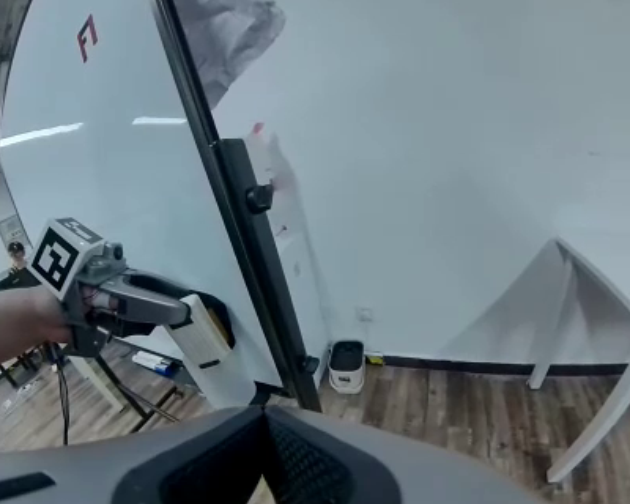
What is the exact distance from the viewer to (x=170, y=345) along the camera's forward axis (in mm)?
395

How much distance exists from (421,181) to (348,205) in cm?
32.7

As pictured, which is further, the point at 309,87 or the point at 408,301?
the point at 408,301

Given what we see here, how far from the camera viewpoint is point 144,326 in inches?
9.84

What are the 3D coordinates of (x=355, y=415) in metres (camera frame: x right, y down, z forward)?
(0.243, 0.824, 1.072)

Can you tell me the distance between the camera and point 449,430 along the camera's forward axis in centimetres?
90.0

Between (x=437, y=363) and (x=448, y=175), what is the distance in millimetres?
985

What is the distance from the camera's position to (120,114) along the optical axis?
0.22 metres

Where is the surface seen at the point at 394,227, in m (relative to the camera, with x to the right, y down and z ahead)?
(0.360, -0.114, 1.101)

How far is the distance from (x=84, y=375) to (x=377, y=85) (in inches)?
130.05

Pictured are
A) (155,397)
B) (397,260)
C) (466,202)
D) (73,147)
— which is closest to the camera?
(73,147)

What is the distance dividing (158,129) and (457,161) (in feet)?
3.44

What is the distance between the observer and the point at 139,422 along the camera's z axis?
0.99 m

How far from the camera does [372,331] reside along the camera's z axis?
1322mm

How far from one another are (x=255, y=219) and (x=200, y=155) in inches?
3.36

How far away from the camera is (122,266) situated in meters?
0.24

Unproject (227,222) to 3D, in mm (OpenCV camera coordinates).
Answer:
(-86, -31, 228)

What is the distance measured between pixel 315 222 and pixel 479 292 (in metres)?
0.85

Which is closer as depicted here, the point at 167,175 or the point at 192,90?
the point at 192,90

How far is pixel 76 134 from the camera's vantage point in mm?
256

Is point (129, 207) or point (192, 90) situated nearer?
point (192, 90)

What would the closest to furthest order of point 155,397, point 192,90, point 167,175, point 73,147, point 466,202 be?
point 192,90
point 167,175
point 73,147
point 466,202
point 155,397

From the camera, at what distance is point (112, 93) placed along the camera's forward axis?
0.689ft
